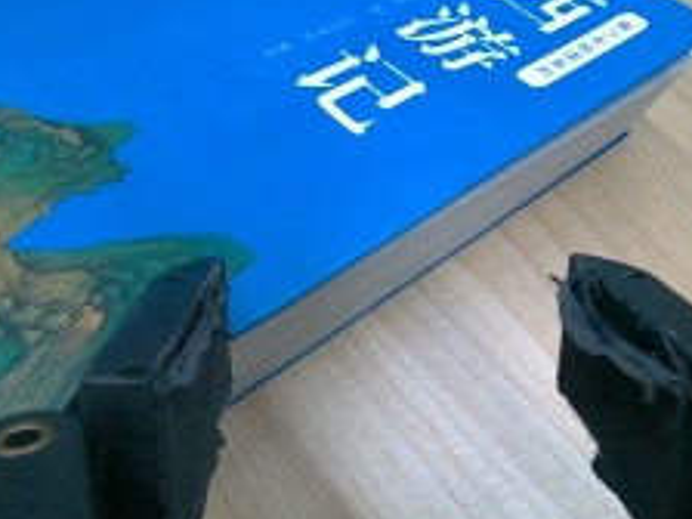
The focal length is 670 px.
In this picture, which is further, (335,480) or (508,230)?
(508,230)

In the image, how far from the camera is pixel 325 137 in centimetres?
14.1

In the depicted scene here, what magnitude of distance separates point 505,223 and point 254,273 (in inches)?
3.50

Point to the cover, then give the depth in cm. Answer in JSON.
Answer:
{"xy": [72, 72], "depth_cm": 14.1}

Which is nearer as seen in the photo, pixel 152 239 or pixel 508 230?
pixel 152 239

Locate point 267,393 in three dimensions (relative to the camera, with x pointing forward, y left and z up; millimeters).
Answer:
(147, 17, -30)

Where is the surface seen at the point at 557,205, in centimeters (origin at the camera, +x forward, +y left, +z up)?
(19.3, -6.1, 1.5)

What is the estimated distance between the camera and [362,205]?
13.2 cm

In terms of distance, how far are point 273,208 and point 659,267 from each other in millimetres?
119

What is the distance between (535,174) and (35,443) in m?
0.133

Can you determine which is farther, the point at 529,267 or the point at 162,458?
the point at 529,267

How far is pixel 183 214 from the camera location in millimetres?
126

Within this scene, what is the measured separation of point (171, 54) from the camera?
148 millimetres

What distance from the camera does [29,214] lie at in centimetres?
12.1

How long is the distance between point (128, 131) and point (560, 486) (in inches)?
4.76

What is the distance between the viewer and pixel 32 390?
0.105 m

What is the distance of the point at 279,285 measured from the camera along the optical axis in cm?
12.1

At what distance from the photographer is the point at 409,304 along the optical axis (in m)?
0.167
